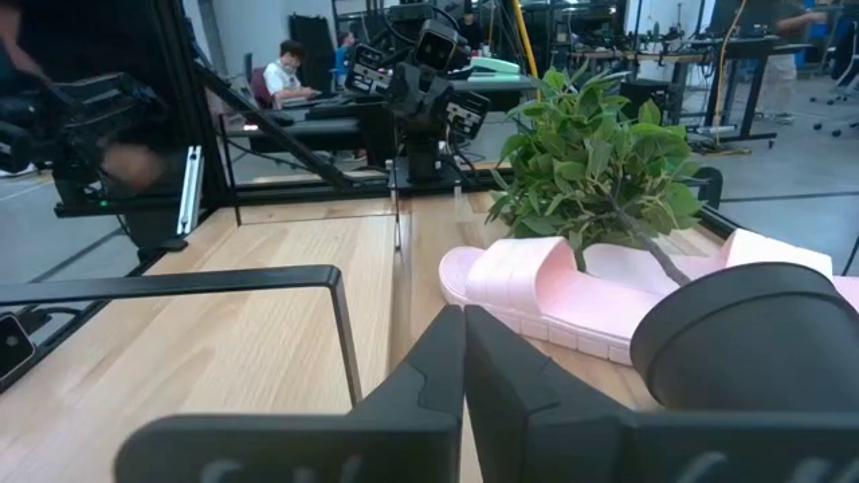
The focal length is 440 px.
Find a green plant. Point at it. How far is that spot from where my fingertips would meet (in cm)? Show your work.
Where the fingertips would meet: pixel (467, 318), depth ≈ 10.9 cm
Green plant: pixel (595, 192), depth ≈ 43.6 cm
Ahead = object depth - fingertip depth = 43.6 - 10.9 = 32.7 cm
Right of the fingertips ≈ 16.0 cm
Down from the fingertips ≈ -7.0 cm
Distance = √(ahead² + right² + down²) = √(32.7² + 16.0² + (-7.0)²) = 37.1 cm
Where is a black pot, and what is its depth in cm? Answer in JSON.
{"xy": [744, 346], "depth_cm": 22.1}
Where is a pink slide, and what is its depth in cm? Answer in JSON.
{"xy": [565, 307], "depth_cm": 37.6}
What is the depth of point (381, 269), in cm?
41.4
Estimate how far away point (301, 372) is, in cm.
29.0
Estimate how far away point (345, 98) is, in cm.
117.4
